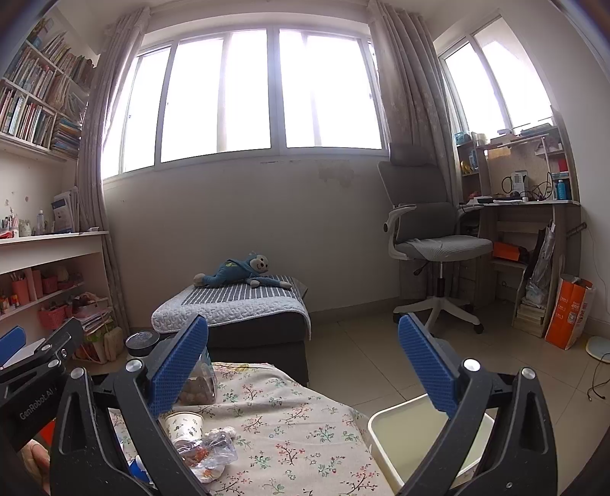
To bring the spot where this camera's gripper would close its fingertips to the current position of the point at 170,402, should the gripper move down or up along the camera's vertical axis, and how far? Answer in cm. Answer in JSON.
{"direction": "down", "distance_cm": 2.3}

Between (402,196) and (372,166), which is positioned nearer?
(402,196)

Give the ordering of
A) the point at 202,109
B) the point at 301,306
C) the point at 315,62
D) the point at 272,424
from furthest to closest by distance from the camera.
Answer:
the point at 315,62 > the point at 202,109 > the point at 301,306 > the point at 272,424

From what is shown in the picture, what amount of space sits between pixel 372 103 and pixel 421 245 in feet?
3.656

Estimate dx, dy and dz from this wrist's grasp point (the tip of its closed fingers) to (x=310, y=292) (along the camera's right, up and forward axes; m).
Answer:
(0.031, -0.223, 1.296)

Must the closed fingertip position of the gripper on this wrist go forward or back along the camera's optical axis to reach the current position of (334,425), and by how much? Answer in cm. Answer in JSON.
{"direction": "forward", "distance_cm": 23.0}

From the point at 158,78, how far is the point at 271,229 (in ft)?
4.740

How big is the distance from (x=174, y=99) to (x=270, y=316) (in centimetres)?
150.6

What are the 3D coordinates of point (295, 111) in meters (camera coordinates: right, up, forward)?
(-0.064, 0.890, 1.336)

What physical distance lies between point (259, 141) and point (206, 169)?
0.361 meters

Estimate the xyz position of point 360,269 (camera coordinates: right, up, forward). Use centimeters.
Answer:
(35.2, -12.6, 147.5)

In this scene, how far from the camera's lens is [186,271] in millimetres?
1269

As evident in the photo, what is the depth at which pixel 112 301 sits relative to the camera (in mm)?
1072

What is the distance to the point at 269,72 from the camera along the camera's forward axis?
124.8 centimetres

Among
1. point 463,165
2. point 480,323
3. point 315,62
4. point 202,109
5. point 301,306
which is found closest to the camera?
point 301,306

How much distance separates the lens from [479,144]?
1.278m

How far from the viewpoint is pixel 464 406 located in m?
0.047

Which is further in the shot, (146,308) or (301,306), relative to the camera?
(146,308)

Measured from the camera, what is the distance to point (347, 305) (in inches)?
58.24

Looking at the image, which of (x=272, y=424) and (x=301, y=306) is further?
(x=301, y=306)

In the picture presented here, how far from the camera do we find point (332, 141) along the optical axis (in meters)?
1.410

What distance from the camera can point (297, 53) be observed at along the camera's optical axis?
128.6cm

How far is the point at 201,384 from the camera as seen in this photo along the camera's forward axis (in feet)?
1.404

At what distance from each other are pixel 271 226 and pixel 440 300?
1.072 metres

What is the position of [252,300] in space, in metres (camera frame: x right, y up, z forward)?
(-0.183, -0.178, 0.795)

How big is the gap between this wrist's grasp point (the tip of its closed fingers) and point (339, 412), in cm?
40.8

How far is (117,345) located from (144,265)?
0.532 meters
